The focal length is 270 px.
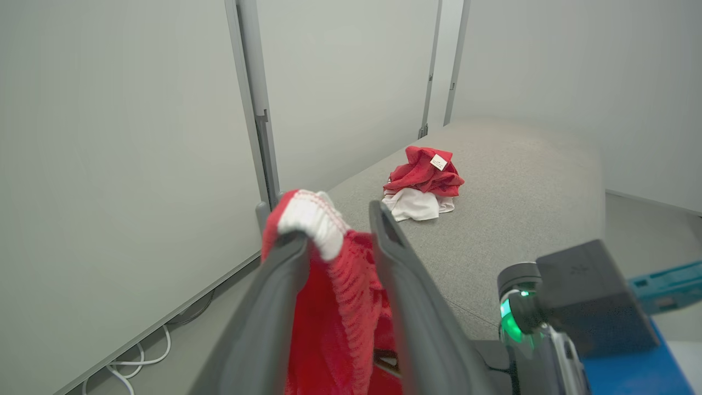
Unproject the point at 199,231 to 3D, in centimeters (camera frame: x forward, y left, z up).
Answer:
(65.7, 37.5, -10.8)

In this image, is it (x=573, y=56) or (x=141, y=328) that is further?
(x=573, y=56)

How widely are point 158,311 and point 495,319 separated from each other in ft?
2.365

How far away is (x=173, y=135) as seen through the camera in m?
0.550

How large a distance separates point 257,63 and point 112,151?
364 mm

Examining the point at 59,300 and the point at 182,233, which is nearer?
the point at 59,300

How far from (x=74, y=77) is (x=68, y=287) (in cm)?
37.6

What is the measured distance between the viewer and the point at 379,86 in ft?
3.603

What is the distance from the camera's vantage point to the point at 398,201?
1.731 ft

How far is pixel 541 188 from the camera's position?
1.952ft

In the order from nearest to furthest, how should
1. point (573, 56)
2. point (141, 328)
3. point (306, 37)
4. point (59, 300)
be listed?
point (59, 300) < point (141, 328) < point (306, 37) < point (573, 56)

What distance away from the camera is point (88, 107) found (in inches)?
16.79

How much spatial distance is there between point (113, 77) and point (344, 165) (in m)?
0.748

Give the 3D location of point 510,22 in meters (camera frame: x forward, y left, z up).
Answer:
(1.117, -0.683, 0.710)

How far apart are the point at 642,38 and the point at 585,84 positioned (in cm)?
21.6

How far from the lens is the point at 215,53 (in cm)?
56.9

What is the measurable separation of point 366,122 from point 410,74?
1.259 feet

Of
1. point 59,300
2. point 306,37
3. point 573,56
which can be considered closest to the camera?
point 59,300

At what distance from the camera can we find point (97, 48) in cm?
41.3

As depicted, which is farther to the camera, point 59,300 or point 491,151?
point 491,151

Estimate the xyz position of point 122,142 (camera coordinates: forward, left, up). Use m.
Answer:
(0.480, 0.422, 0.085)

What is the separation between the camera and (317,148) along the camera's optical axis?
0.920 m

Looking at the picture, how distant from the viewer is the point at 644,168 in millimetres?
1045
